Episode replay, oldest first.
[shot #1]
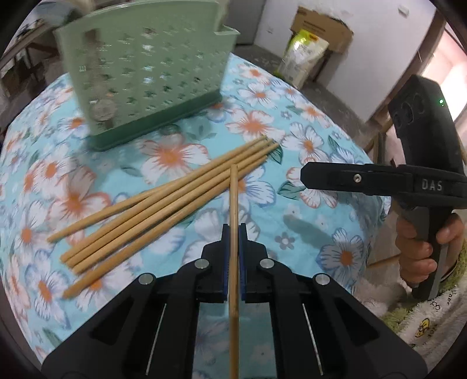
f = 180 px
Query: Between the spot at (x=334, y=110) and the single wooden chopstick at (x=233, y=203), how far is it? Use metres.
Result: Approximately 1.577 m.
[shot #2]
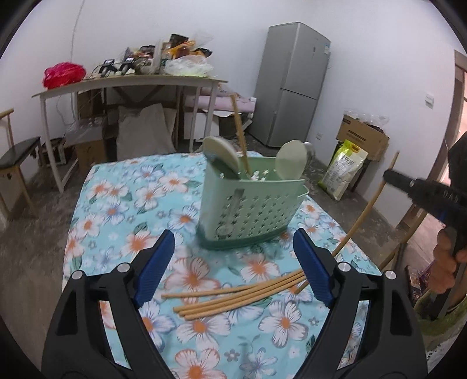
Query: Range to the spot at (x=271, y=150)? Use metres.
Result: That's 2.089 m.
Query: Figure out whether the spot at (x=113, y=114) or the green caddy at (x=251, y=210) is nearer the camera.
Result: That's the green caddy at (x=251, y=210).
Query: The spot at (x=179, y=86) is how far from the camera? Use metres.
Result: Somewhere near 1.523 m.
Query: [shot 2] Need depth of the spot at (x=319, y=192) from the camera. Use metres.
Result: The spot at (x=319, y=192) sits about 1.501 m away.
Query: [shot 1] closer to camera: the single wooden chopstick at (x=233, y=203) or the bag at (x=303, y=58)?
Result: The single wooden chopstick, by the look of it.
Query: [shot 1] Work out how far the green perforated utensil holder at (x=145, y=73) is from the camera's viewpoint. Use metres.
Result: 0.121 m.
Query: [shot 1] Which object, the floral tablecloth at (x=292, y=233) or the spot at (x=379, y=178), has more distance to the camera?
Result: The more distant is the floral tablecloth at (x=292, y=233).
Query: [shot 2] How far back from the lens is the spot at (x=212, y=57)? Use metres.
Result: Approximately 1.753 m.
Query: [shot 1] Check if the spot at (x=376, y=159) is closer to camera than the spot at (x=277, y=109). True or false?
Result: false
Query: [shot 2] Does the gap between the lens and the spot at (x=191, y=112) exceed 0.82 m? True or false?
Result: true
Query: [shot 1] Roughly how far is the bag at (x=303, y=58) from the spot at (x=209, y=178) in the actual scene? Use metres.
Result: That's roughly 1.459 m.
